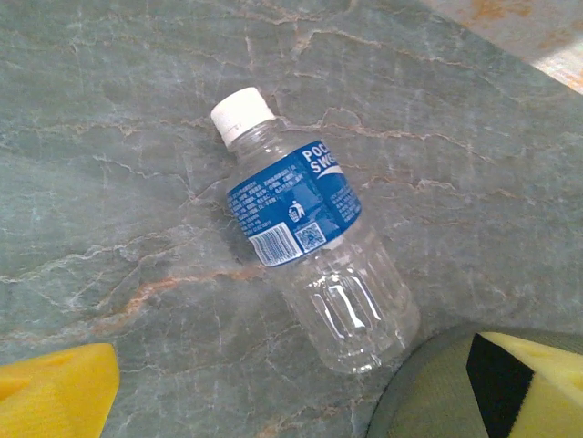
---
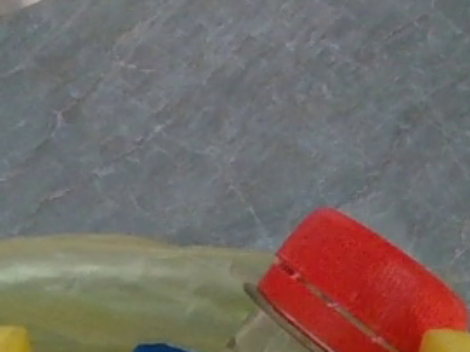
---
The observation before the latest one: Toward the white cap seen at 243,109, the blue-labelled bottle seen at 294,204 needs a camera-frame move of 2.6 cm to the left, 4.9 cm up and 1.3 cm forward.
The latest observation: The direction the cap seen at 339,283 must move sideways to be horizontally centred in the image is left.
